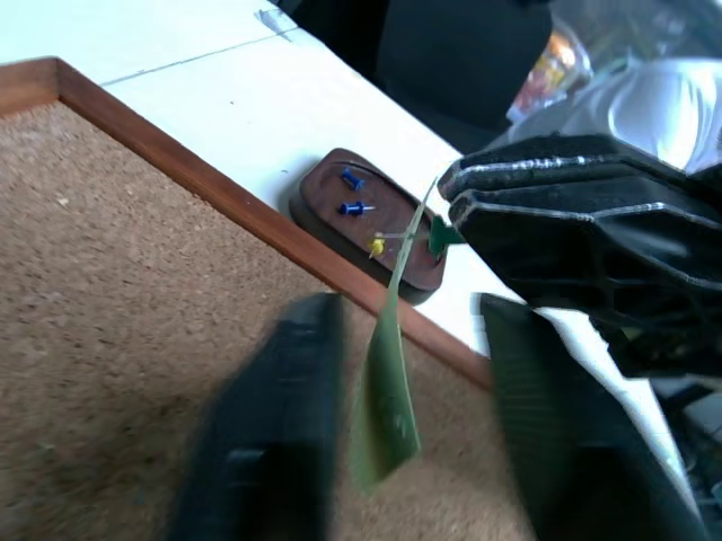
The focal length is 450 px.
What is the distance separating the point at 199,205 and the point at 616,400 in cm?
15.3

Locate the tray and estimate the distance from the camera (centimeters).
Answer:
(328, 197), 23.5 centimeters

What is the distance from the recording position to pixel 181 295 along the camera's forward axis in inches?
5.52

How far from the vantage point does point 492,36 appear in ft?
2.67

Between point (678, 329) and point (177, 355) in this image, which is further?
point (177, 355)

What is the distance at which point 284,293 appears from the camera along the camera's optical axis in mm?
169

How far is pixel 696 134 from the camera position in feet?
1.96

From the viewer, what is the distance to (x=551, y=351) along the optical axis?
84 mm

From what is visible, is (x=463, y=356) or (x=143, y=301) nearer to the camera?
(x=143, y=301)

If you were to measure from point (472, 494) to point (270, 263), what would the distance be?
0.372ft

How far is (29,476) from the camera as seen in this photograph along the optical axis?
9.0 cm

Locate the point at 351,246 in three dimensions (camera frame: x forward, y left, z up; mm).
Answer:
(219, 5, 13)

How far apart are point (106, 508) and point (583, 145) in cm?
11.9

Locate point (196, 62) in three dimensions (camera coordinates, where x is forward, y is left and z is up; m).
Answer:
(0.282, 0.105, 0.135)

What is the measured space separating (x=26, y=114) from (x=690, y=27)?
4.380ft

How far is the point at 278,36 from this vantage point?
40.8 cm

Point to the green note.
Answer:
[384, 395]

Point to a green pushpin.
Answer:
(442, 236)

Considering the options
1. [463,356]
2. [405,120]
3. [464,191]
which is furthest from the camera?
[405,120]

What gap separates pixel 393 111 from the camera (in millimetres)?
467
